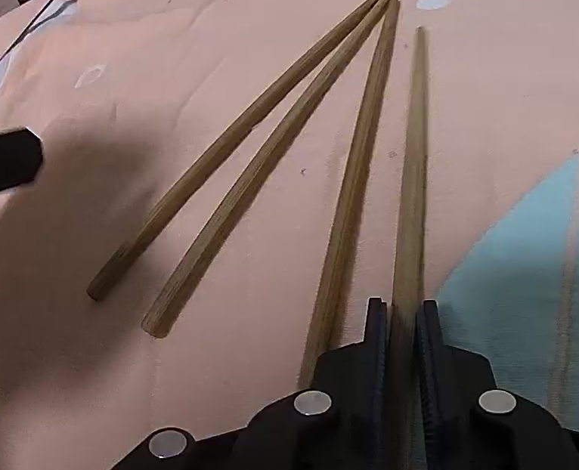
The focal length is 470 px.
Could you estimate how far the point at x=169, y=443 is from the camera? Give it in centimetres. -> 7.2 cm
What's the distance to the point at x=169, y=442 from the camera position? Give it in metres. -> 0.072 m
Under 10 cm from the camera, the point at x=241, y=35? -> nope
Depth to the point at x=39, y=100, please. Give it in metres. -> 0.295 m
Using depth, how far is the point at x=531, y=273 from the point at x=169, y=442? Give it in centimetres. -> 10.9 cm
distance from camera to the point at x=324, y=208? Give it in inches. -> 6.4 in
